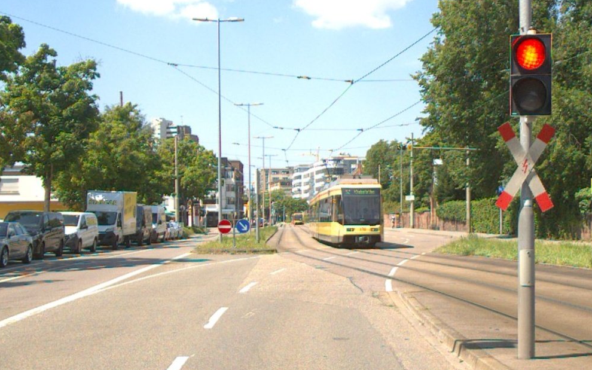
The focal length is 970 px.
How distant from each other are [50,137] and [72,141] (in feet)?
5.27

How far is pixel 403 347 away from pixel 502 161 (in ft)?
150

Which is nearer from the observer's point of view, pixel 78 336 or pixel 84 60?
pixel 78 336

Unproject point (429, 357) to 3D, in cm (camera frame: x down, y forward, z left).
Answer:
(174, 1010, -140)

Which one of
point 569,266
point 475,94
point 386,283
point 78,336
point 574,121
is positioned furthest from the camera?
point 475,94

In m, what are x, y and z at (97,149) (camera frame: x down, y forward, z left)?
(-2.04, 59.00, 12.00)

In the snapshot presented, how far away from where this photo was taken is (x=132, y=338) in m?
12.2

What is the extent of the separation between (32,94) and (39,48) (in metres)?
2.52

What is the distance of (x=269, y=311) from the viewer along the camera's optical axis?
15728 millimetres

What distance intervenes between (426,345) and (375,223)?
35.4 meters

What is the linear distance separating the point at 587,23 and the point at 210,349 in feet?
130

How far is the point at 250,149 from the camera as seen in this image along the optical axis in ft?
251

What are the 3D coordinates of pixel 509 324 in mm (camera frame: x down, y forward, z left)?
(1713, 12364, -2761)

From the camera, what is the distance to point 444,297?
54.3ft

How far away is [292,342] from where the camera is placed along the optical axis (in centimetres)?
1146

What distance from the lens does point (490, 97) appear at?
52.2 metres

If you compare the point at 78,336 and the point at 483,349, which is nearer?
the point at 483,349

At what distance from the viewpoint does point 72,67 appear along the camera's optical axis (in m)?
51.9

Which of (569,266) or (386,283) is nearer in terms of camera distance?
(386,283)

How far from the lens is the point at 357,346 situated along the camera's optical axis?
36.5ft

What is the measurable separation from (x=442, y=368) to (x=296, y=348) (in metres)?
2.12

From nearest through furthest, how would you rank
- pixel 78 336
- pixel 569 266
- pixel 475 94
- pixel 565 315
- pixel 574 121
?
pixel 78 336 → pixel 565 315 → pixel 569 266 → pixel 574 121 → pixel 475 94

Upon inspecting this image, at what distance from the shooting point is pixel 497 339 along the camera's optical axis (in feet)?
34.9
